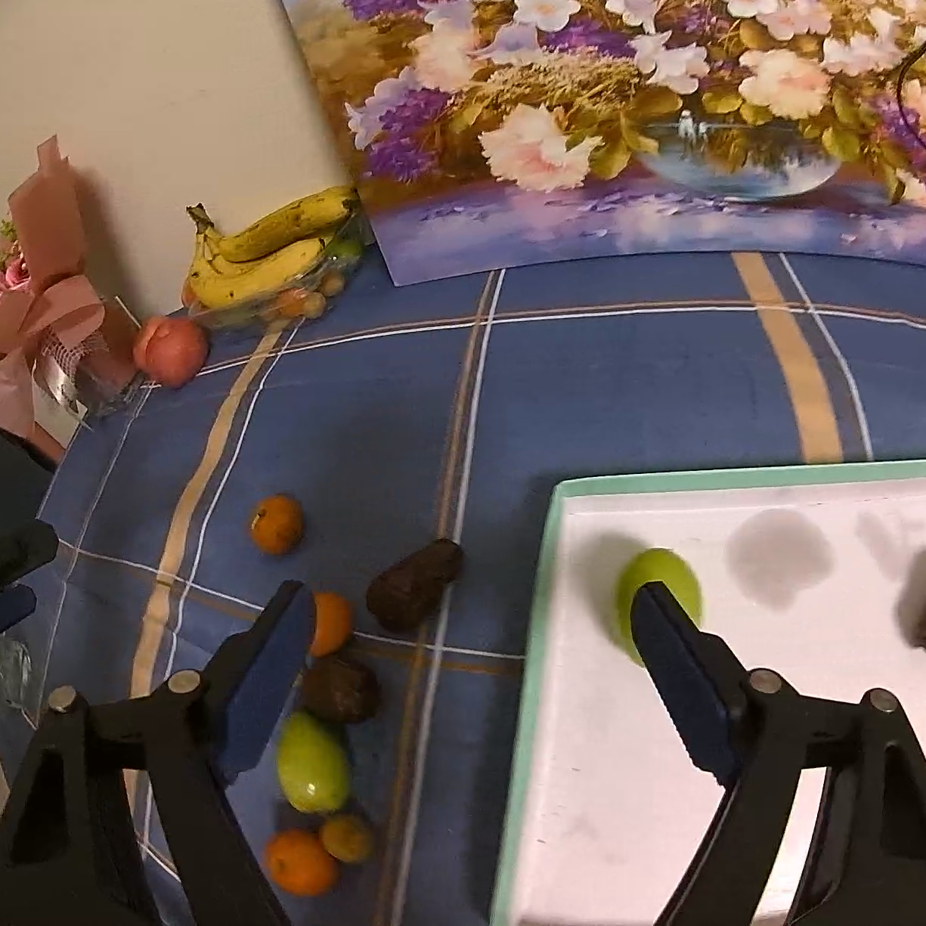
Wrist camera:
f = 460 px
Query: Determine the length of the dark wrinkled avocado at (406, 593).
Result: roughly 55 millimetres
Query: What's the actual width across the dark wrinkled avocado at (406, 593)?
Result: roughly 29 millimetres
Query: What is the distance between the white tray at (813, 565) and the green fruit at (314, 770), measured point to point?
Result: roughly 255 millimetres
